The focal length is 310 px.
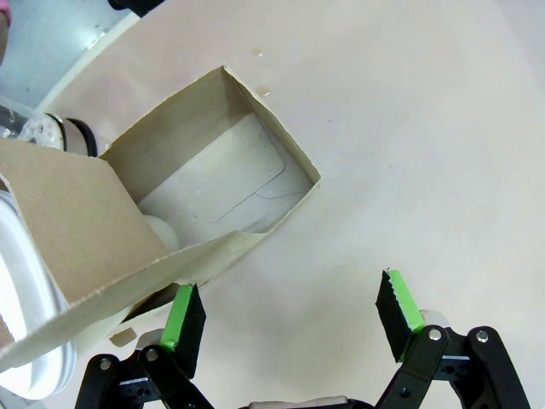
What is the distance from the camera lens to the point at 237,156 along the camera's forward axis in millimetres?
248

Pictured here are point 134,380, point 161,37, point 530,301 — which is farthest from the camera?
point 161,37

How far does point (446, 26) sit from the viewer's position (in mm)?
231

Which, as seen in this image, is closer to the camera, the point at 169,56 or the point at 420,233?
the point at 420,233

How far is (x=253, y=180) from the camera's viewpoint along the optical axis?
245mm

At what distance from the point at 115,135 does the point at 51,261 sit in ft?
0.735

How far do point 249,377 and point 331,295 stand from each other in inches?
3.96

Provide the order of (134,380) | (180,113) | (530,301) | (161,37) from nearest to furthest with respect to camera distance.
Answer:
(134,380) → (180,113) → (530,301) → (161,37)

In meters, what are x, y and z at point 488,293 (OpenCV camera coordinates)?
(0.186, 0.073, 0.214)

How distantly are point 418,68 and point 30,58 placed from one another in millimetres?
2280

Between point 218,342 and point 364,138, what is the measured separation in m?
0.207

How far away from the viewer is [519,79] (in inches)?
8.58

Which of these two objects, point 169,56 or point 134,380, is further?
point 169,56

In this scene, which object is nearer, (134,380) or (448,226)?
(134,380)

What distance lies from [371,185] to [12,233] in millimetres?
229

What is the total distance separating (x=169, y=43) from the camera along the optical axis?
26.4 centimetres

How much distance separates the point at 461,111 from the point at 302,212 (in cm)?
16.7

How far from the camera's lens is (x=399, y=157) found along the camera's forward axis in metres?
0.231

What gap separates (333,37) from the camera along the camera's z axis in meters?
0.244

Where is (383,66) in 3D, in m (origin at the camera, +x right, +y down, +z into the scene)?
(0.096, -0.124, 0.237)

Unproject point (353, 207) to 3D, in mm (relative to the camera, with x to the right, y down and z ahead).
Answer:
(63, -1, 234)

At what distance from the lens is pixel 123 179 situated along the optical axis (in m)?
0.205

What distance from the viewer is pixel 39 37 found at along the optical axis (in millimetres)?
1422
